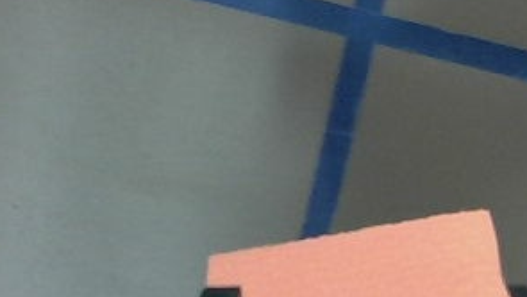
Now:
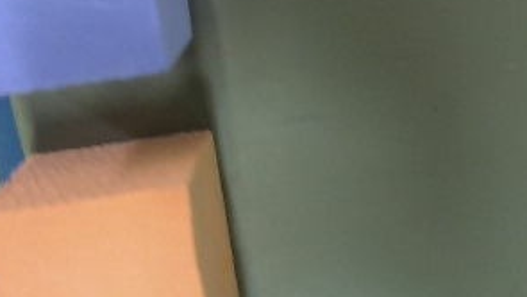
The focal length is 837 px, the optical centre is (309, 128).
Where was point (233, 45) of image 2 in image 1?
out of view
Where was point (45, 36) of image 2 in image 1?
out of view
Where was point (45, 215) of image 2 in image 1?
out of view
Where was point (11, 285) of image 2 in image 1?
out of view
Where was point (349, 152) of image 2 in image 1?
out of view
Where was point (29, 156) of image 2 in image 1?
out of view
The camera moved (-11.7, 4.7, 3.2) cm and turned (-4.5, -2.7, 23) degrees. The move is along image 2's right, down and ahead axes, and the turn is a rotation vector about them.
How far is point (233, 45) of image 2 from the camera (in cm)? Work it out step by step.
Same point in image 1: out of view, so can't triangulate
Estimated depth ≈ 26.5 cm
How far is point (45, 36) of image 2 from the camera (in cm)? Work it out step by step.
Same point in image 1: out of view, so can't triangulate
Estimated depth ≈ 20.2 cm
